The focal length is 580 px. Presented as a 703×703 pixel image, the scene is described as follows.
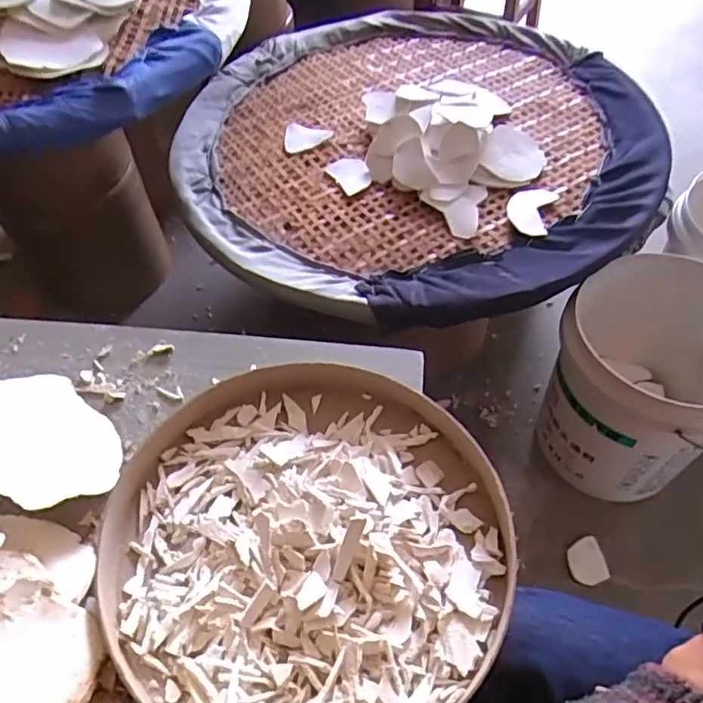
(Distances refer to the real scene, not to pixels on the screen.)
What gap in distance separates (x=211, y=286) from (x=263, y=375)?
2.639ft

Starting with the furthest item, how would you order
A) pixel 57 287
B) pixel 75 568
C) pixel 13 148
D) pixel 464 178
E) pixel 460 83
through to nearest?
1. pixel 57 287
2. pixel 460 83
3. pixel 464 178
4. pixel 13 148
5. pixel 75 568

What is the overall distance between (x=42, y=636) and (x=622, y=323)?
905 millimetres

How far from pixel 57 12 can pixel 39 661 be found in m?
0.933

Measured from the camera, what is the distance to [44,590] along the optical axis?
39.6cm

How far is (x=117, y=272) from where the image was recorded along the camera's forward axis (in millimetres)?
1263

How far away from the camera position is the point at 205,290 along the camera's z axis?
4.257 feet

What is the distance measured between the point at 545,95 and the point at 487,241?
0.344 m

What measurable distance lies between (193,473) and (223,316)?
0.796 meters

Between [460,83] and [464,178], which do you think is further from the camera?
[460,83]

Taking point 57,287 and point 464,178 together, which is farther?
point 57,287

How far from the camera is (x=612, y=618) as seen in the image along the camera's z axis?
18.34 inches

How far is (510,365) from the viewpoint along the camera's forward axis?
1216 millimetres

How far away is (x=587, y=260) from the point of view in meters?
0.841

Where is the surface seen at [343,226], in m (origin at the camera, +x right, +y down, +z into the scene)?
(-0.012, -0.203, 0.938)

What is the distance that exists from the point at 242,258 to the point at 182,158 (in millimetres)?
294

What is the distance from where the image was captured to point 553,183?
3.088ft

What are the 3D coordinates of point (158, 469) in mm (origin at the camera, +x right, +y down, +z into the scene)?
(-165, 101, 498)

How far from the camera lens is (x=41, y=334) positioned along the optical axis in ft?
2.029

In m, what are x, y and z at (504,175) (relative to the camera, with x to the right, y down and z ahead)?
(0.251, -0.289, 0.954)

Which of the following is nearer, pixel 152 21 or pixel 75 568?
pixel 75 568

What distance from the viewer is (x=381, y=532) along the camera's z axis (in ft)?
1.467

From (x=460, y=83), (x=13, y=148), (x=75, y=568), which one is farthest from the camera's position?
(x=460, y=83)
